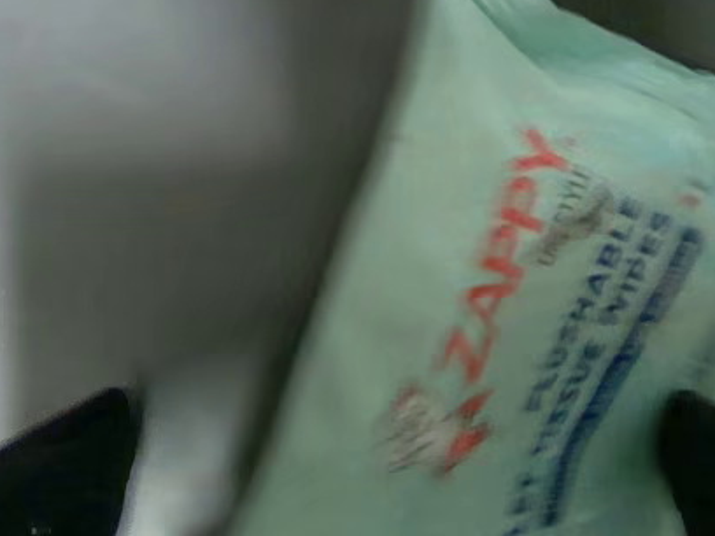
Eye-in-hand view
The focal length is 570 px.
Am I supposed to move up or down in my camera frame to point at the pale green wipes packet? Up
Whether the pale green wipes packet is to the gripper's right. Yes
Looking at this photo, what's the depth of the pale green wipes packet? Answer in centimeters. ~11 cm
